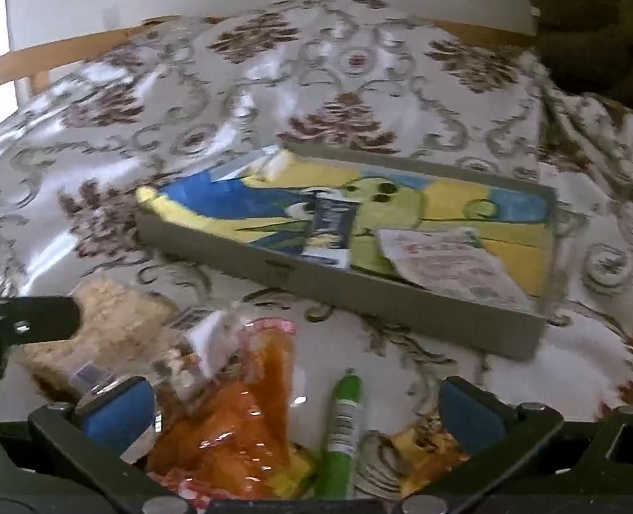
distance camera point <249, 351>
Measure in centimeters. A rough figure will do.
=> 24
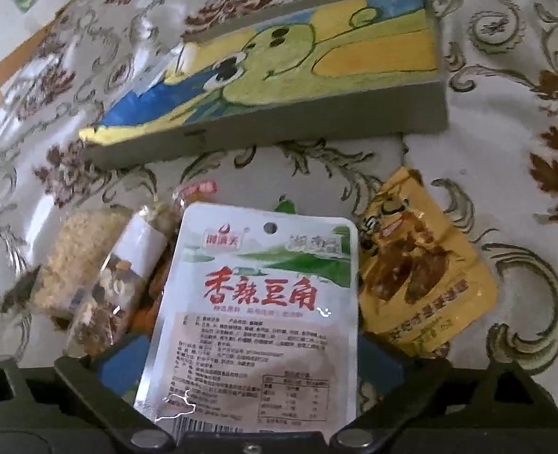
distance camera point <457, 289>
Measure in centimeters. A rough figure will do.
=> 12
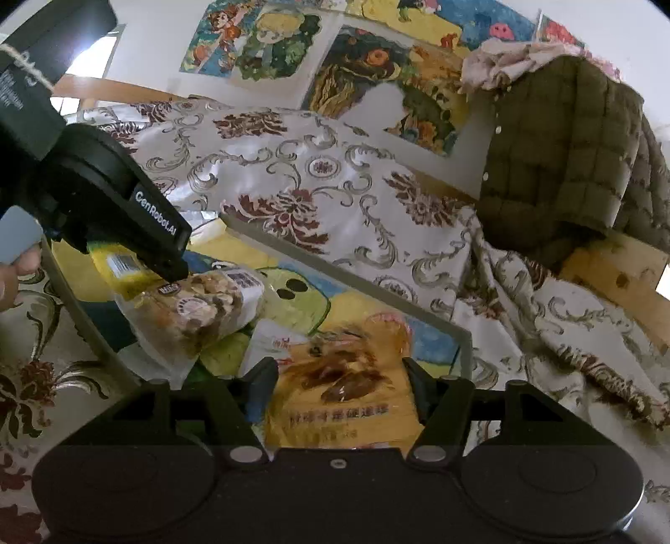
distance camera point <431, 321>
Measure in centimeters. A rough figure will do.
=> 32
